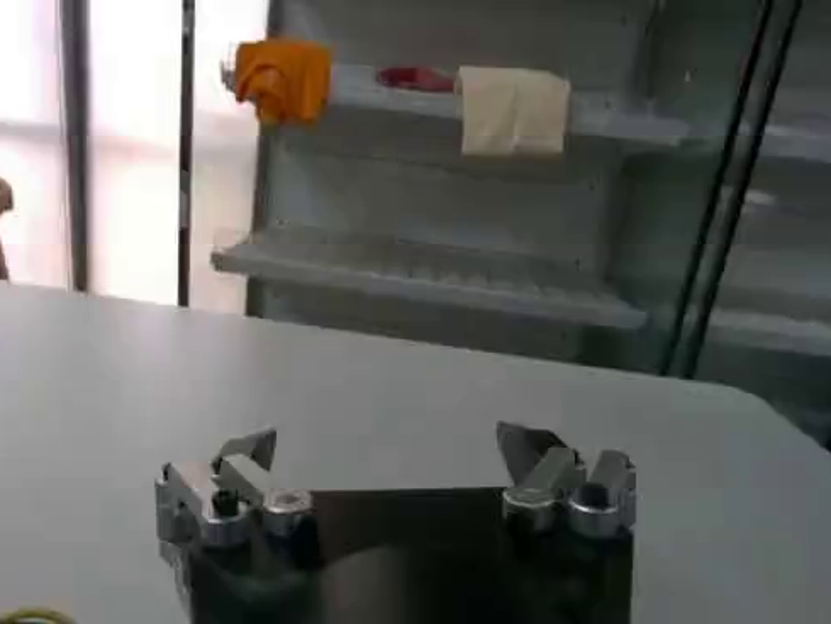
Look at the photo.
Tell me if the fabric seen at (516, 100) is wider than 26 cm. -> nope
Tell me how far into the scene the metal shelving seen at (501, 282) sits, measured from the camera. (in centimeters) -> about 122.0 cm
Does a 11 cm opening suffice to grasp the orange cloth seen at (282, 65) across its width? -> nope
